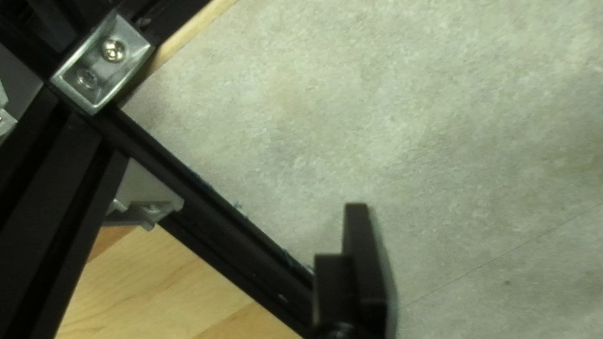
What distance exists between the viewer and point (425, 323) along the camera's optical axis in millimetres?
324

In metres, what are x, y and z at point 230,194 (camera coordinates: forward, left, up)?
(0.275, 0.031, -0.011)

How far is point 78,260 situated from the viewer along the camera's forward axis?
190 mm

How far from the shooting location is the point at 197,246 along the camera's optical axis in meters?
0.267

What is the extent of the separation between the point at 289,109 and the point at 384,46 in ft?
0.143

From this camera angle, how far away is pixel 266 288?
28.5cm

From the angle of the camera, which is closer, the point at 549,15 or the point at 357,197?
the point at 549,15

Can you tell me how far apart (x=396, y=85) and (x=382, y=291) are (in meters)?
0.145

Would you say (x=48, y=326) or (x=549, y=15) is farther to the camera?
(x=549, y=15)

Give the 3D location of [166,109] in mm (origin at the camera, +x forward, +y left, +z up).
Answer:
(250, 54, 24)

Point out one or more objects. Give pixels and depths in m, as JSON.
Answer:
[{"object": "metal bracket", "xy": [102, 60], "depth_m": 0.231}]

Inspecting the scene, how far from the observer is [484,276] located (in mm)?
305

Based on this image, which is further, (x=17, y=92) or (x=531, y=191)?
(x=531, y=191)

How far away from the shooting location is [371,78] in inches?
9.58

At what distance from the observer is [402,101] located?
249 mm

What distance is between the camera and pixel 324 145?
261 millimetres

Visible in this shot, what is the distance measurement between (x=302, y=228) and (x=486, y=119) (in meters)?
0.093
